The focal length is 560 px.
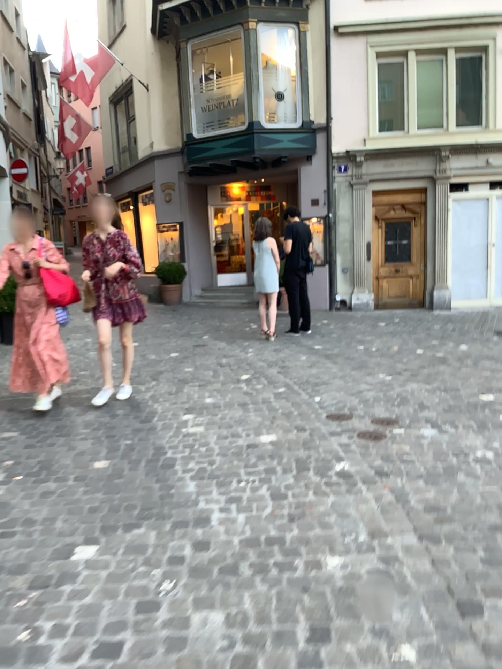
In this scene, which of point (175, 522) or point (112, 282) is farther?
point (112, 282)

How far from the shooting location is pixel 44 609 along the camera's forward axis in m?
2.01

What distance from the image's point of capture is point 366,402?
175 inches

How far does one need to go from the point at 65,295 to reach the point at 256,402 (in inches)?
71.4

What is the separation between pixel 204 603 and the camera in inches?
78.9

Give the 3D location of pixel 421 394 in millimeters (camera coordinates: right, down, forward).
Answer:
(1382, 545, 4531)

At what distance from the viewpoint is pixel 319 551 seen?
2354 mm

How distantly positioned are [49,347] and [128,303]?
0.73 m

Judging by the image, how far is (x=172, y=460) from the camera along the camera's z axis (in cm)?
343

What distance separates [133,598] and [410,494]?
4.89 ft

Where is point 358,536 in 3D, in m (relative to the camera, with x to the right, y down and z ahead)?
(0.48, 0.92, 2.47)

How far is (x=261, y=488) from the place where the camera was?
300 cm

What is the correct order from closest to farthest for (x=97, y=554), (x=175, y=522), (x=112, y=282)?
1. (x=97, y=554)
2. (x=175, y=522)
3. (x=112, y=282)

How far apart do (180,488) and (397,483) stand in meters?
1.16

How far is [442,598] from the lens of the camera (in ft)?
6.58

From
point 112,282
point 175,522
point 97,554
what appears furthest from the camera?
point 112,282

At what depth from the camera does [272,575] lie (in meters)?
2.18

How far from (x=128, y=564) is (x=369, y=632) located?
99 cm

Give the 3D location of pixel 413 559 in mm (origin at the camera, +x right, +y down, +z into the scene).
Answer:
(658, 936, 2260)

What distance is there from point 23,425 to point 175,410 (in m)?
1.12

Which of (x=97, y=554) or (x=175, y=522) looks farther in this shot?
(x=175, y=522)

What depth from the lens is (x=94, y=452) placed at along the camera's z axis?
3.57m
